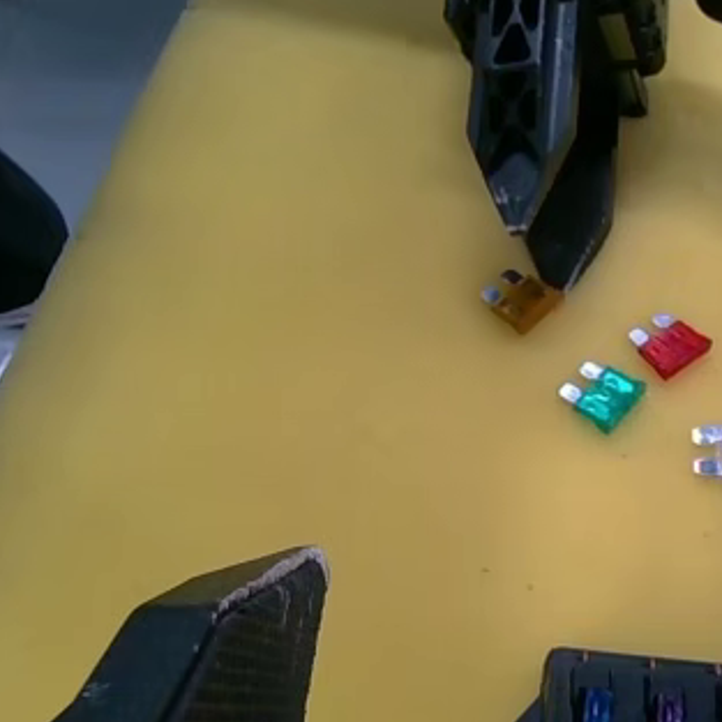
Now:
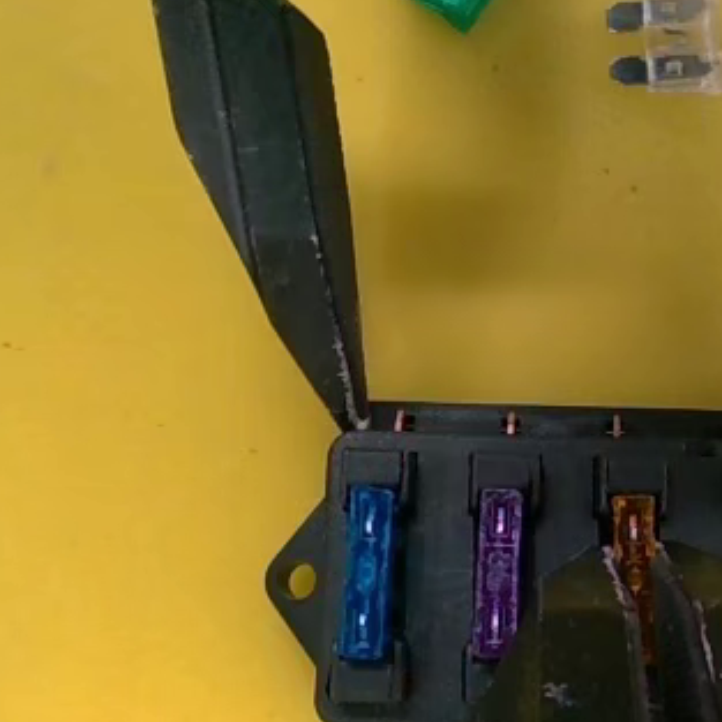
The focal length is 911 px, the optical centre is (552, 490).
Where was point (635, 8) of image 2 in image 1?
[711, 431]
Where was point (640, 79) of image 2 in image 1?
[713, 472]
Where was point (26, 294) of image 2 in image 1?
hidden
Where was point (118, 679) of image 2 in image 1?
out of view
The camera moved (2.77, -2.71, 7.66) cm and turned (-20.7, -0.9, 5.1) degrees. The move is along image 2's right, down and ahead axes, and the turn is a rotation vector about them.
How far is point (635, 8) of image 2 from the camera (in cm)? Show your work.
Same point in image 1: (711, 431)
Lens distortion: small
Corrected for the turn = (711, 431) rotated by (20.7, 0.9, -5.1) degrees = (720, 59)
Shift in x = 720 − 635 = 85 px
Pixels from centre = 720 − 552 = 168 px
Depth = (focal length × move right − pixels from centre × move ahead) / shift = (911 × 2.77 − 168 × 7.66) / 85 = (2523.47 − 1286.88) / 85 = 1236.59 / 85 = 14.5 cm
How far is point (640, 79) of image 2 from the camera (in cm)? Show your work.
Same point in image 1: (713, 472)
Lens distortion: small
Corrected for the turn = (713, 472) rotated by (20.7, 0.9, -5.1) degrees = (723, 108)
Shift in x = 723 − 640 = 83 px
Pixels from centre = 723 − 552 = 171 px
Depth = (focal length × move right − pixels from centre × move ahead) / shift = (911 × 2.77 − 171 × 7.66) / 83 = (2523.47 − 1309.86) / 83 = 1213.61 / 83 = 14.6 cm
